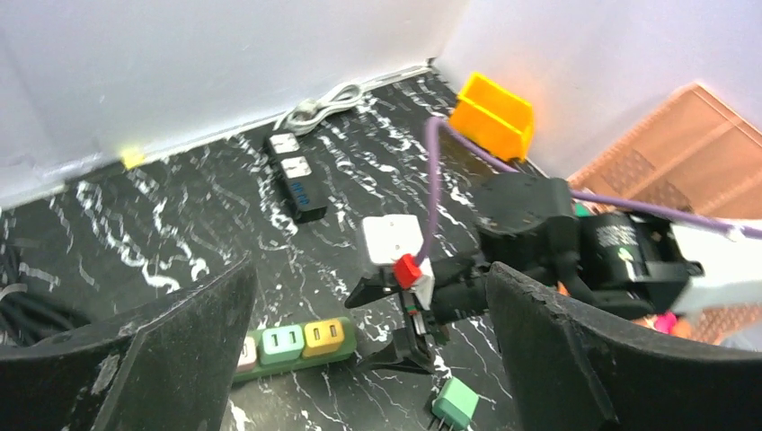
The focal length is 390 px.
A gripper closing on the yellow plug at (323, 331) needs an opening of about 4.1 centimeters.
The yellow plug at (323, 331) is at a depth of 40.3 centimeters.
